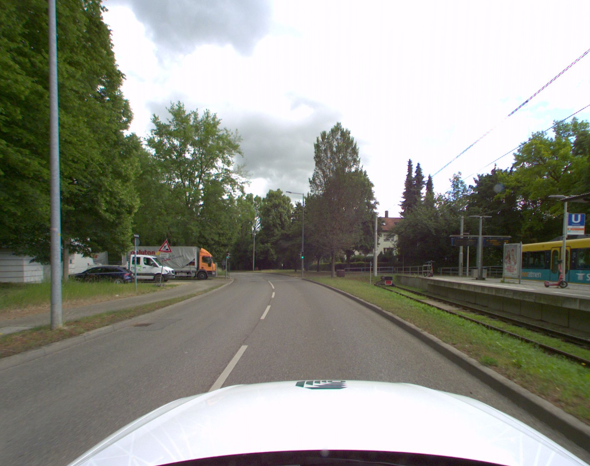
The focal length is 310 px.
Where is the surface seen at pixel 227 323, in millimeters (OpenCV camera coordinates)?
(-1841, 2475, 8426)

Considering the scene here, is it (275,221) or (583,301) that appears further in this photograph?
(275,221)

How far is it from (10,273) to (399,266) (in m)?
38.1

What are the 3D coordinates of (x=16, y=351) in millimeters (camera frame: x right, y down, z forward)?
(-4694, 2001, 5368)

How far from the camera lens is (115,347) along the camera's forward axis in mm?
6147

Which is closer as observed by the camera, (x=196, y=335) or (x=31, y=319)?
(x=196, y=335)

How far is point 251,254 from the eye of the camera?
78.6m

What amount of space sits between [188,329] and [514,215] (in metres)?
41.4

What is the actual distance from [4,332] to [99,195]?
29.2 ft

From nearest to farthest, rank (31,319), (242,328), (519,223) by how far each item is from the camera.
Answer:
(242,328), (31,319), (519,223)

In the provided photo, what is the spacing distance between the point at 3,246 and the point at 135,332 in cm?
1497

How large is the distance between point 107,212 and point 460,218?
3429 centimetres

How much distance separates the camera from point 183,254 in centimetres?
3305

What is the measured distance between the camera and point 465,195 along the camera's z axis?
40189mm

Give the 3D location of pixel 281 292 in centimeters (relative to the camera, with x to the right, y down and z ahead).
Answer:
(-70, 339, 1729)

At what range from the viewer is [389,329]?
684cm

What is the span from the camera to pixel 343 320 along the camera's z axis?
8180mm

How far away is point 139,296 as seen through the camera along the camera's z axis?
14.7 meters

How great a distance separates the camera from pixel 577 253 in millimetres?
15744

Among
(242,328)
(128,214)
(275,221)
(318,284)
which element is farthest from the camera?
(275,221)

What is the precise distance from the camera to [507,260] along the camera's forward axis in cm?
1662

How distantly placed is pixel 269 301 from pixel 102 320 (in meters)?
6.51

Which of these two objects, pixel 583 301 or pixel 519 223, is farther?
pixel 519 223
